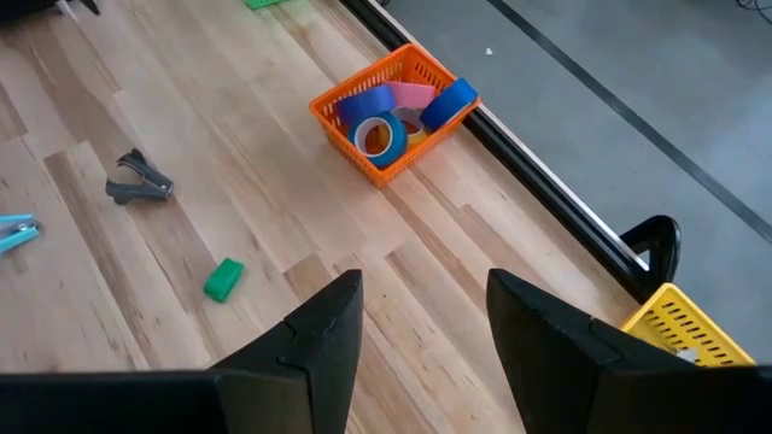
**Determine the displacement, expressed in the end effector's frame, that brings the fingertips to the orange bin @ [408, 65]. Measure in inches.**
0.2 in right, 2.4 in up, 15.6 in forward

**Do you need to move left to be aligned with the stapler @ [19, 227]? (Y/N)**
Y

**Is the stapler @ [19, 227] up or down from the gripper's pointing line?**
Down

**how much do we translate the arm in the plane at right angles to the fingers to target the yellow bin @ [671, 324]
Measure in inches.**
9.9 in right, 6.7 in down

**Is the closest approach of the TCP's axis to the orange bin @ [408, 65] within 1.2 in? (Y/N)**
N

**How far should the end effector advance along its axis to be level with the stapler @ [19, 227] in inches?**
Around 9.2 in

